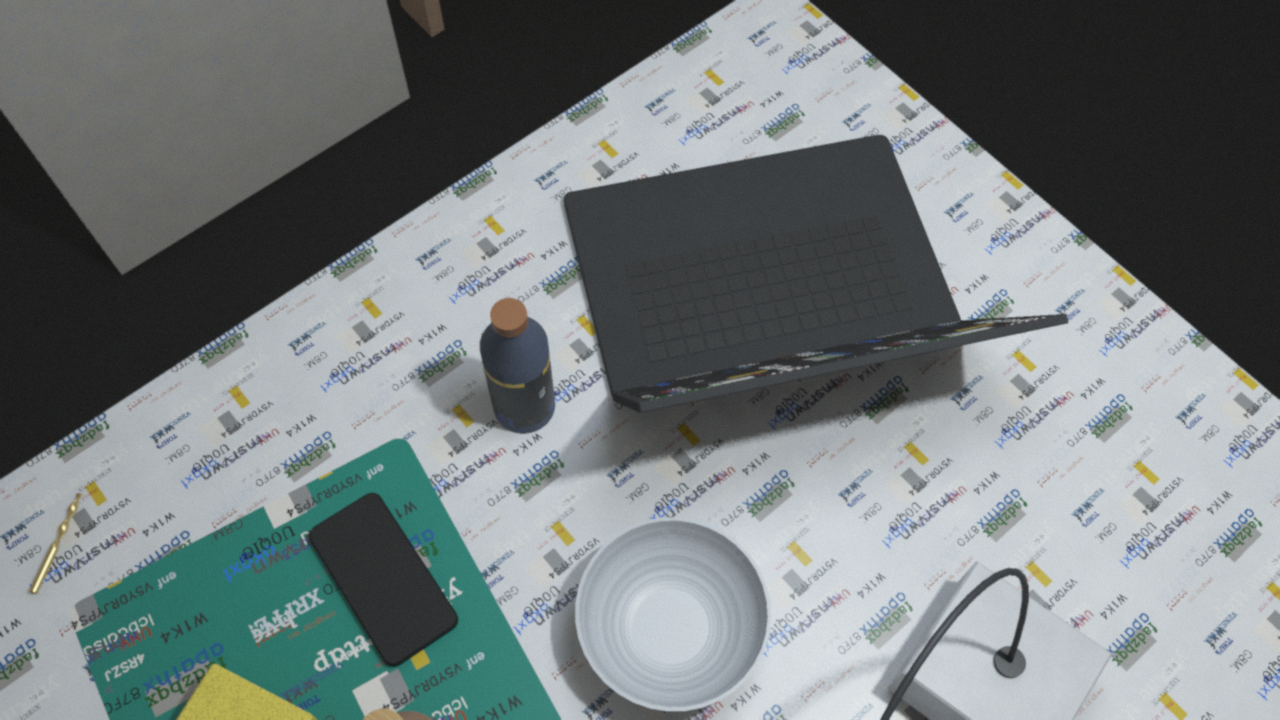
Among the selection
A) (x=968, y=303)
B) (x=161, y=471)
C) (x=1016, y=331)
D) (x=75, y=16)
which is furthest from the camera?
(x=75, y=16)

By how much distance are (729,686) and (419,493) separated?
1.082 ft

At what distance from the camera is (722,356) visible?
1.142m

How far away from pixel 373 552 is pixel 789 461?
38.5cm

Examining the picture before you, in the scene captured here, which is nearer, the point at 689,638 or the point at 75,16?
the point at 689,638

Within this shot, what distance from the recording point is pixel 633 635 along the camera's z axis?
1.029m

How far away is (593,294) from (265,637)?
43.4 centimetres

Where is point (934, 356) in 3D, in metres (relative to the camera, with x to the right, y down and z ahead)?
(0.286, -0.003, 1.159)

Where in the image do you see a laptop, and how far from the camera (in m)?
(764, 274), 1.183 m

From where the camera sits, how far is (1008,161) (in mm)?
2332

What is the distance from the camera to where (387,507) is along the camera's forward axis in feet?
3.524

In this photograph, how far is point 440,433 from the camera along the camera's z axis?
3.657ft

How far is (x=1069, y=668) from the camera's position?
3.152ft

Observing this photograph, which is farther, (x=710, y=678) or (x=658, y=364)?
(x=658, y=364)

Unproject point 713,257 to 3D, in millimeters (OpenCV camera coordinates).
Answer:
(73, -102, 1190)

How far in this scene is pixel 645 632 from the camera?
3.380ft

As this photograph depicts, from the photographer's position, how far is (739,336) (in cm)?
115.1

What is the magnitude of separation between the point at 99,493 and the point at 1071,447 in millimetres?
895
